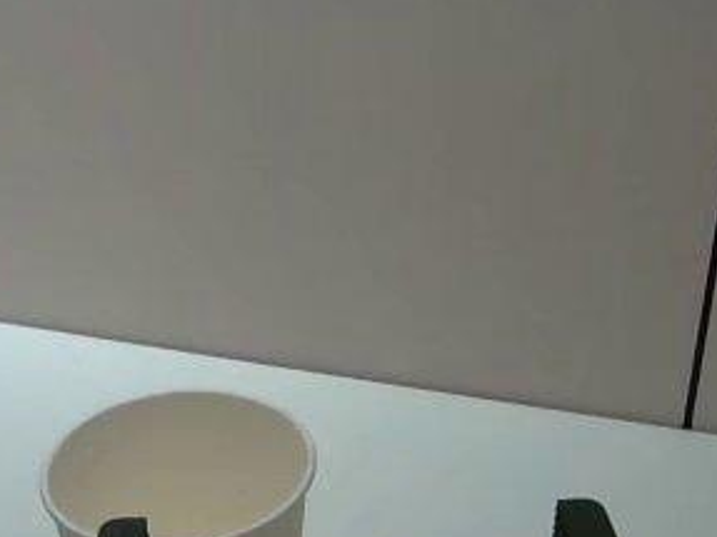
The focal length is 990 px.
sensor-to-pixel [660, 241] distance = 51 cm
sensor-to-pixel [660, 385] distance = 55 cm
sensor-to-pixel [48, 176] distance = 59 cm
sensor-to-pixel [550, 83] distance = 49 cm
sensor-to-pixel [183, 368] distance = 60 cm
sensor-to-pixel [635, 408] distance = 56 cm
